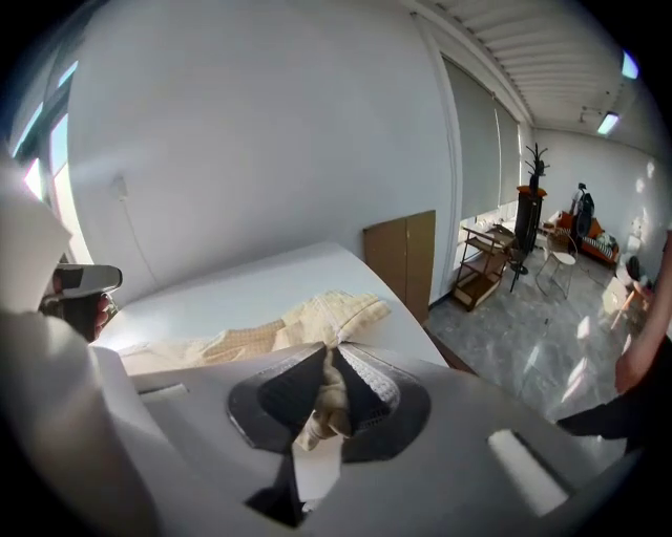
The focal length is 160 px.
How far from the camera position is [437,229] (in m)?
1.05

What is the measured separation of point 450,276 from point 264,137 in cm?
177.4

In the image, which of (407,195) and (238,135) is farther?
(407,195)

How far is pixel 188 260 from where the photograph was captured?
1.807ft

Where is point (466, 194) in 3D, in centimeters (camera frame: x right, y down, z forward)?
(141.0, -75.3, 132.2)

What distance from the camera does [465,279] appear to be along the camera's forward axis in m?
1.45

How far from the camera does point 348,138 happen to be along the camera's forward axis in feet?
2.02

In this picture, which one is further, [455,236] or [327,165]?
[455,236]

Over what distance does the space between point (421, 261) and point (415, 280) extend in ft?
0.48

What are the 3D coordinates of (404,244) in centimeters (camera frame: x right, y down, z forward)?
(43.1, -12.3, 92.5)

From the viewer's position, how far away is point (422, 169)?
82.1 centimetres

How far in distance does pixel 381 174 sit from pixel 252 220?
2.186ft

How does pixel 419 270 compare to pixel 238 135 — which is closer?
pixel 238 135

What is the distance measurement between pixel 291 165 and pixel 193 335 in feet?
2.17

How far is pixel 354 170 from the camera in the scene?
0.68 meters

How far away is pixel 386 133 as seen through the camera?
661 mm

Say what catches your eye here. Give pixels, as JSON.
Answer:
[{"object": "fabric", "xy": [321, 404]}, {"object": "pants", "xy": [314, 314]}]

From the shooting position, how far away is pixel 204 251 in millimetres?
567
